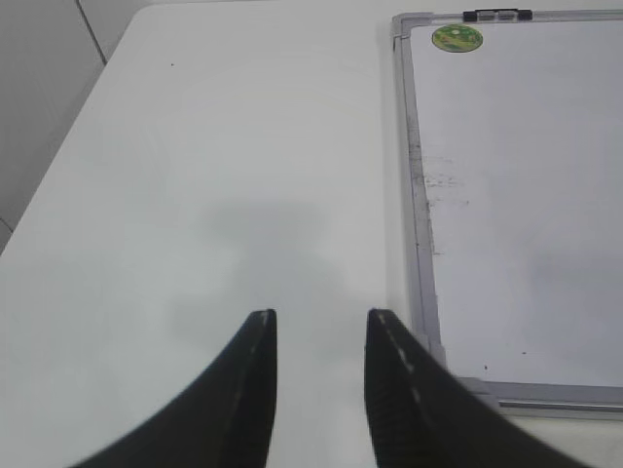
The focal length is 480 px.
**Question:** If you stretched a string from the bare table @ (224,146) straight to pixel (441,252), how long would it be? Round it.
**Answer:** ~0.23 metres.

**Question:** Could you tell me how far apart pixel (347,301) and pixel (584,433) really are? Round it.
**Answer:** ~0.16 metres.

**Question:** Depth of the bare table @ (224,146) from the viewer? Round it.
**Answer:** ~0.47 metres.

